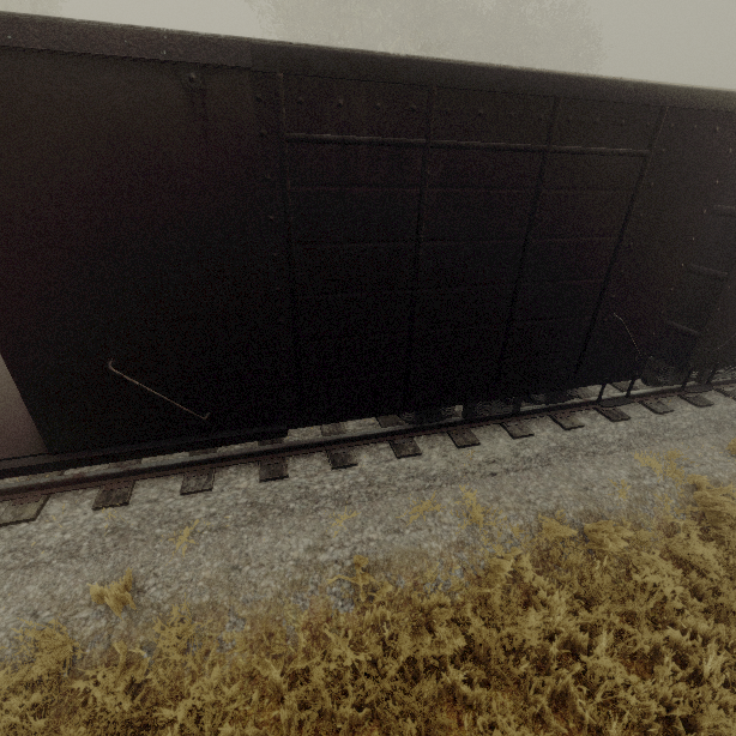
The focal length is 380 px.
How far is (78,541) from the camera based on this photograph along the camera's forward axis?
463cm

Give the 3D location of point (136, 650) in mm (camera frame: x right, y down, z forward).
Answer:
(-2284, 2789, 3762)

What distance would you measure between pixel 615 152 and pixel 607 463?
179 inches

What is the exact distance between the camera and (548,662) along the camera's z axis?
4.03 meters

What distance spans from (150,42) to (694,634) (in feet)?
25.0

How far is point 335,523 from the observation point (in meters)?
5.00

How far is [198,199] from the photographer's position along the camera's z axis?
131 inches

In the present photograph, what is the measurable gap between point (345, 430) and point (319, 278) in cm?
320

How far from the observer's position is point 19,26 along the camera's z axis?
2.50 metres

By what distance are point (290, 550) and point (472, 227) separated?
4.32 meters

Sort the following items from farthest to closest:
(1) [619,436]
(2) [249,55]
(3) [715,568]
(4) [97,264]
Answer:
(1) [619,436] → (3) [715,568] → (4) [97,264] → (2) [249,55]

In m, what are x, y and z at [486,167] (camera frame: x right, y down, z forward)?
(1.19, -2.01, 3.87)

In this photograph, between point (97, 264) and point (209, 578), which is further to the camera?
point (209, 578)

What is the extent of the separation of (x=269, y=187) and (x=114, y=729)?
17.0 ft

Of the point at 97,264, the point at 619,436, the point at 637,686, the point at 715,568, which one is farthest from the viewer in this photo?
the point at 619,436

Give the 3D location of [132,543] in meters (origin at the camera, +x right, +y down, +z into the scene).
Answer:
(-2.88, 2.16, 4.69)

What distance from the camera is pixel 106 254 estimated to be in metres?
3.32

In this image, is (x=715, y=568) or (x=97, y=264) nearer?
(x=97, y=264)

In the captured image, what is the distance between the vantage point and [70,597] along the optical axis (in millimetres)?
4118

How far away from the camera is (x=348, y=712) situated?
3.44 metres

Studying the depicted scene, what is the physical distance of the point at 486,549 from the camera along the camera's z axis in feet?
16.0

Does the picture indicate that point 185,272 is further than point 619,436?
No

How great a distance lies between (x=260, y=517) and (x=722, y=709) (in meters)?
5.06
